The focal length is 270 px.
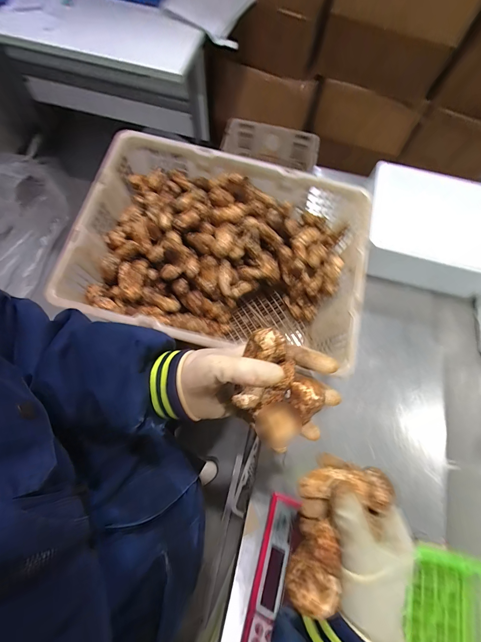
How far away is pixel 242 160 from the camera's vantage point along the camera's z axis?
1.672ft

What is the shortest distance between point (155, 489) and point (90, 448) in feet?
0.36

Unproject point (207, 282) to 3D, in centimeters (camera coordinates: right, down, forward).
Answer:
(-6.1, -7.2, 50.6)

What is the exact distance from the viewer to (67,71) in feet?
4.48

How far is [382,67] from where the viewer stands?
1.30 meters

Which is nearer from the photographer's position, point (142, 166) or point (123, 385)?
point (123, 385)

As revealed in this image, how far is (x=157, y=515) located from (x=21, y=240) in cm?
155.3

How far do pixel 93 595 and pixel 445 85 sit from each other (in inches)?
72.79

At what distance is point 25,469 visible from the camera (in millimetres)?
175

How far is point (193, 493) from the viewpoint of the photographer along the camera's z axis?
471mm

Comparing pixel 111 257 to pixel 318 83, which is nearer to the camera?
pixel 111 257

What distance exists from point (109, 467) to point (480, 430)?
0.74m

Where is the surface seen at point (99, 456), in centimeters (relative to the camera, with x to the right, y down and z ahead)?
(-16.6, 15.9, 31.9)

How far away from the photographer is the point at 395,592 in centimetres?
20.0

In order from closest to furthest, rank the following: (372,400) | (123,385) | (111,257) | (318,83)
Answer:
(123,385)
(111,257)
(372,400)
(318,83)

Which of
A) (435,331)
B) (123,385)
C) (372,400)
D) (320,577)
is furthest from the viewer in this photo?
(435,331)

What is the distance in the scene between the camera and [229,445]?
1161 millimetres

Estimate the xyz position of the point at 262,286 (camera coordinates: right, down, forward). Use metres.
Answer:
(0.047, -0.074, 0.591)

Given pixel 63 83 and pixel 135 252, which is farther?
pixel 63 83

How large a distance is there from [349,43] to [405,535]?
1.73 m

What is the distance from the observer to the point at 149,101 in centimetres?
143.7

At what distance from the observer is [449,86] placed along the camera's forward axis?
3.860 feet

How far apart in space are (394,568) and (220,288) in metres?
0.43
